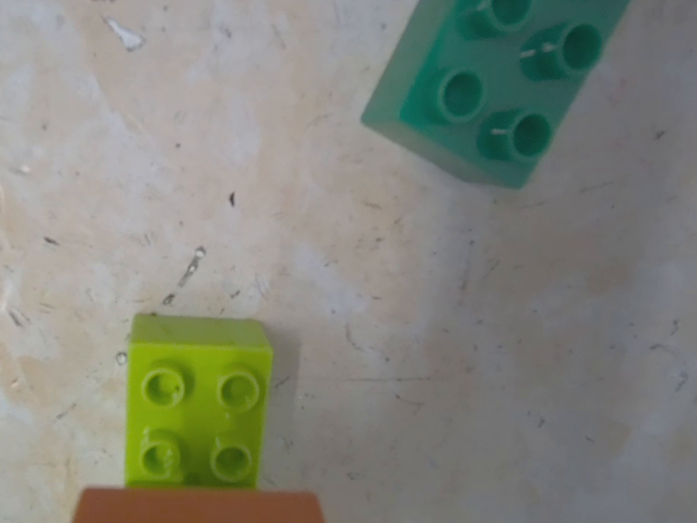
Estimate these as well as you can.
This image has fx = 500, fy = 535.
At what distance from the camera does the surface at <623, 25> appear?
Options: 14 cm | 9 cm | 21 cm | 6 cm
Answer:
14 cm
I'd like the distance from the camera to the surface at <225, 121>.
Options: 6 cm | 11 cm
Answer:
11 cm
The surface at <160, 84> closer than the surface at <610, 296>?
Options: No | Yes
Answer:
Yes
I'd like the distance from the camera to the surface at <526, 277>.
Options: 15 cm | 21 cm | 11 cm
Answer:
15 cm
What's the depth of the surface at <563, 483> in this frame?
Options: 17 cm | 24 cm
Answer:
17 cm
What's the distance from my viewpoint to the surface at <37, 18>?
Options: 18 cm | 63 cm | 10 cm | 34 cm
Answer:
10 cm
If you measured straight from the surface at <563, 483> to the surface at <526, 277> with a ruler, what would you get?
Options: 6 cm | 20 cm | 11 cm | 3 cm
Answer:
6 cm
